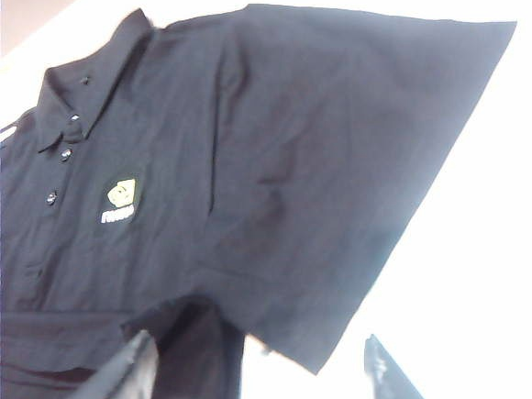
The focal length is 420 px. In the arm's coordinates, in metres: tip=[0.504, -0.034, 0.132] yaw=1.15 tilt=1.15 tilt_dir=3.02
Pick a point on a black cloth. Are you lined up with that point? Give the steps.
Black cloth: pixel (243, 159)
Where the gripper would land, going straight down: (408, 380)
Offset right in the picture: about -0.093 m
Offset up in the picture: about 0.130 m
Picture right, in the arm's axes = (cos(yaw), sin(yaw)) = (cos(1.15), sin(1.15)) = (0.408, 0.913)
Picture up, in the arm's axes = (-sin(yaw), cos(yaw)) = (-0.913, 0.408)
Move = offset right * picture right + offset up * picture up = -0.093 * (0.408, 0.913) + 0.130 * (-0.913, 0.408) = (-0.157, -0.032) m
New position = tip + move = (0.504, -0.034) + (-0.157, -0.032) = (0.347, -0.066) m
Length of the move = sqrt((-0.157)^2 + (-0.032)^2) = 0.160 m
Lined up (within 0.02 m)? 0.160 >= 0.02, so no
